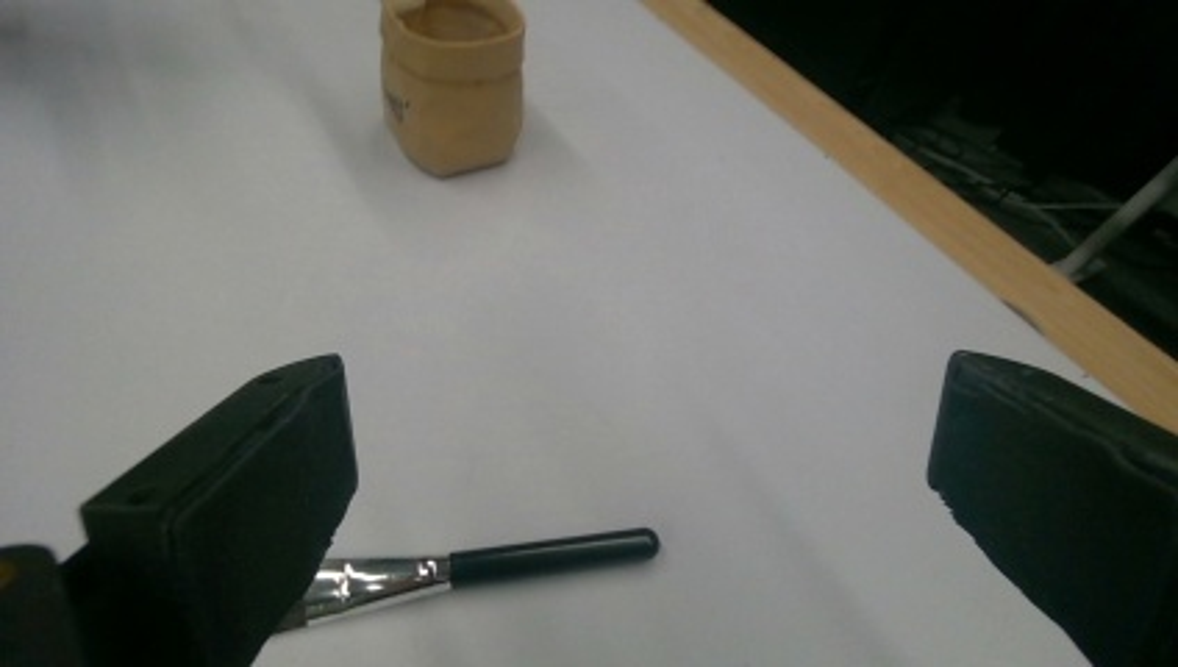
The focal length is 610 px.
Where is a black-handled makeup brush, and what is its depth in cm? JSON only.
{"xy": [362, 585], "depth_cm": 19.9}
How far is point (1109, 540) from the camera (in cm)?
6.1
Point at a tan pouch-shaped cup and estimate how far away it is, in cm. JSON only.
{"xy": [451, 54], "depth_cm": 28.1}
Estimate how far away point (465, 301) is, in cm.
28.3
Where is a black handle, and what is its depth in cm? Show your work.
Position in the image: (565, 554)
Endpoints: (452, 570), (655, 540)
Apparent span = sqrt((655 - 452)^2 + (570 - 540)^2) = 205 px
Physical span: about 7.1 cm
Distance = focal length * physical span / apparent span = 610 * 7.1 / 205 = 21.1 cm
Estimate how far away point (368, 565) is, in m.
0.20
